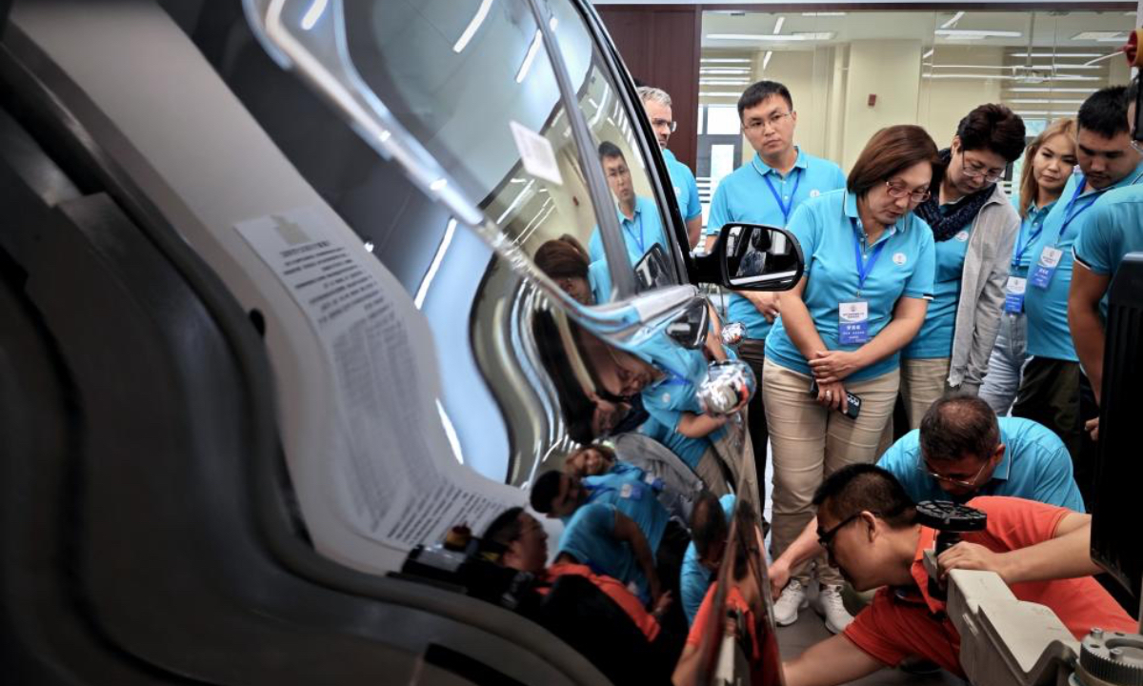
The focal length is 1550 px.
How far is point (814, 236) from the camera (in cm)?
434.3
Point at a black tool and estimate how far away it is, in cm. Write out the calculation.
Location: (948, 530)
Opposite edges: (932, 595), (954, 503)
Span in the image = sqrt((954 - 932)^2 + (595 - 503)^2) = 95 px
Real span: about 18.4 cm
Distance from the camera = focal length * real span / span in the image = 1550 * 18.4 / 95 = 300.2 cm
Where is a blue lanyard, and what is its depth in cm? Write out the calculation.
Location: (857, 255)
Opposite edges: (856, 219), (859, 295)
Span in the image = sqrt((859 - 856)^2 + (295 - 219)^2) = 76 px
Real span: about 21.0 cm
Distance from the camera = focal length * real span / span in the image = 1550 * 21.0 / 76 = 428.3 cm
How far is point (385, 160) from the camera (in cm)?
197.0
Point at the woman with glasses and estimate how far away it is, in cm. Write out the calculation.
Location: (844, 335)
Opposite edges: (778, 623), (895, 126)
Span in the image = sqrt((895 - 778)^2 + (623 - 126)^2) = 511 px
Real span: about 142.8 cm
Distance from the camera = focal length * real span / span in the image = 1550 * 142.8 / 511 = 433.2 cm
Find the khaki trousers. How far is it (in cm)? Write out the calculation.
Location: (817, 447)
Opposite edges: (794, 577), (850, 383)
Span in the image = sqrt((850 - 794)^2 + (577 - 383)^2) = 202 px
Real span: about 57.1 cm
Distance from the camera = focal length * real span / span in the image = 1550 * 57.1 / 202 = 438.1 cm
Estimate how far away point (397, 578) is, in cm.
191.0
